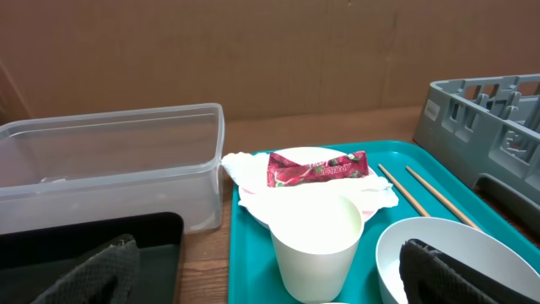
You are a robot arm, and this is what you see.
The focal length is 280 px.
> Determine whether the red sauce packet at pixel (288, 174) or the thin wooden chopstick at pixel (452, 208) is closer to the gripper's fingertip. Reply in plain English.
The red sauce packet, it's closer.
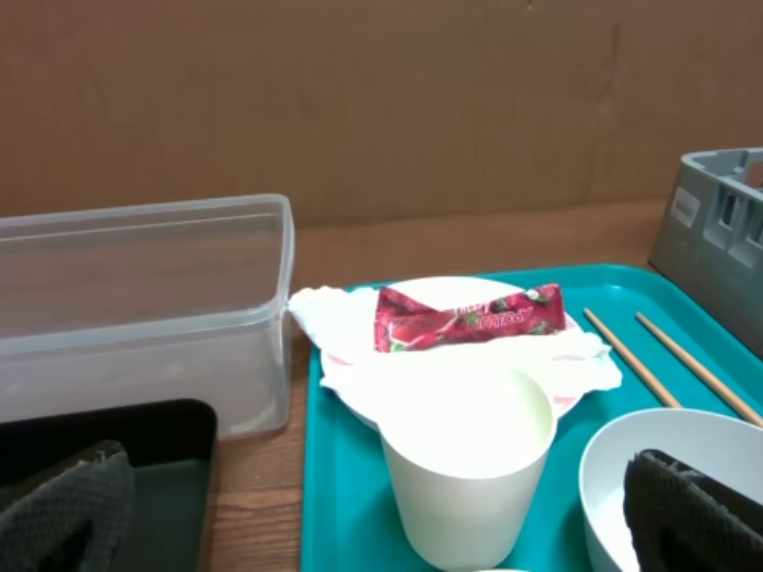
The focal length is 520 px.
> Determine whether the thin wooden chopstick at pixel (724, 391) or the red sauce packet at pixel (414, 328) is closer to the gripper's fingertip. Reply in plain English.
The red sauce packet, it's closer.
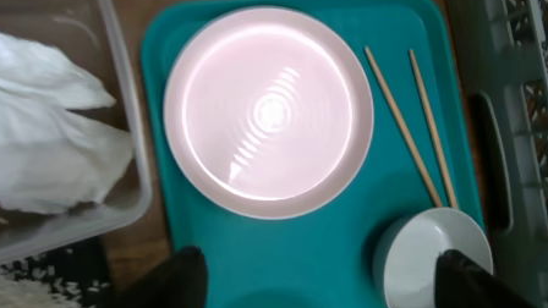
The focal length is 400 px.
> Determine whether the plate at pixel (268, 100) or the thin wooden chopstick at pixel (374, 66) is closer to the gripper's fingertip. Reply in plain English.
The plate, it's closer.
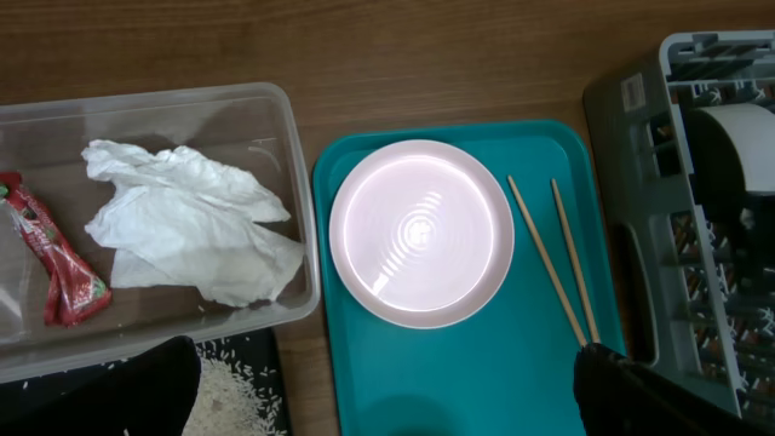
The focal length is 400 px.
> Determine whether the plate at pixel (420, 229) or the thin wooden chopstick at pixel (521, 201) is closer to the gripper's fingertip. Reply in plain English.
The plate, it's closer.
